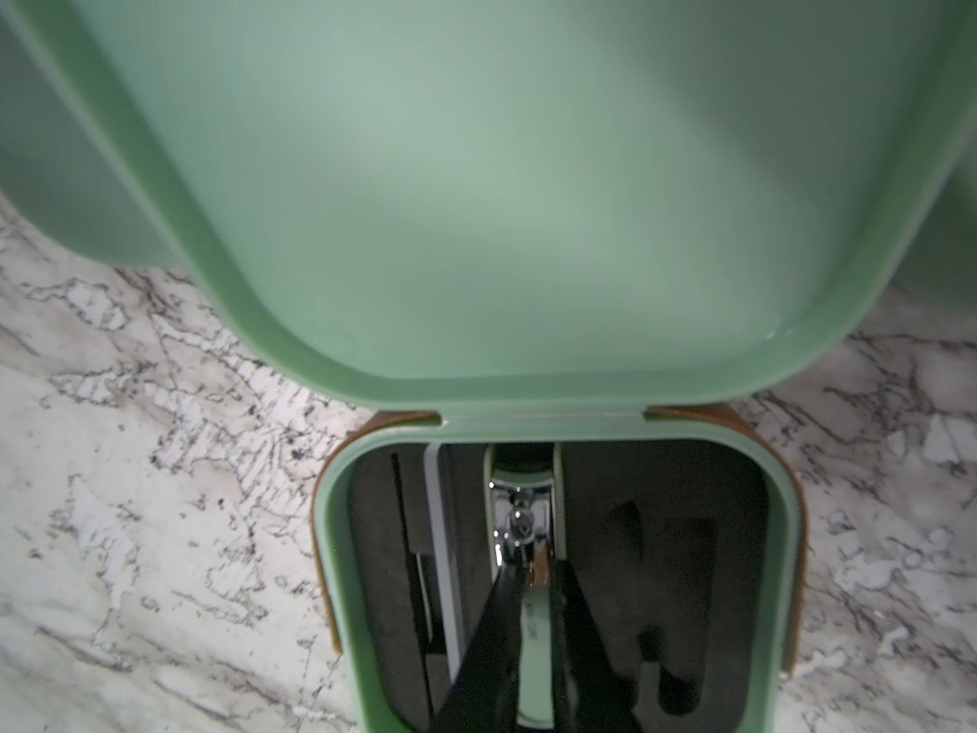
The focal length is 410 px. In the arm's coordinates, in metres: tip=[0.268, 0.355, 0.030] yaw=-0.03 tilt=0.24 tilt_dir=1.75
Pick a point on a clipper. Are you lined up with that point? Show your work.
Clipper: pixel (522, 521)
Going straight down, the gripper lands at: (540, 587)
Error right in the picture ~ -0.004 m
Error up in the picture ~ 0.016 m
Picture right, in the arm's axes = (cos(yaw), sin(yaw)) = (cos(-0.03), sin(-0.03)) = (1.000, -0.030)
Picture up, in the arm's axes = (-sin(yaw), cos(yaw)) = (0.030, 1.000)
Move = error right * picture right + error up * picture up = -0.004 * (1.000, -0.030) + 0.016 * (0.030, 1.000) = (-0.004, 0.016) m
Goal = tip + move = (0.268, 0.355) + (-0.004, 0.016) = (0.264, 0.371) m
Length of the move = sqrt((-0.004)**2 + 0.016**2) = 0.016 m
Lined up (within 0.02 m)? 0.016 < 0.02, so yes
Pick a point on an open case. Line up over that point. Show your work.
Open case: pixel (339, 540)
Going straight down, the gripper lands at: (540, 587)
Error right in the picture ~ -0.047 m
Error up in the picture ~ 0.010 m
Picture right, in the arm's axes = (cos(yaw), sin(yaw)) = (cos(-0.03), sin(-0.03)) = (1.000, -0.030)
Picture up, in the arm's axes = (-sin(yaw), cos(yaw)) = (0.030, 1.000)
Move = error right * picture right + error up * picture up = -0.047 * (1.000, -0.030) + 0.010 * (0.030, 1.000) = (-0.047, 0.011) m
Goal = tip + move = (0.268, 0.355) + (-0.047, 0.011) = (0.221, 0.366) m
Length of the move = sqrt((-0.047)**2 + 0.011**2) = 0.048 m
Lined up already (within 0.02 m)? 0.048 >= 0.02, so no
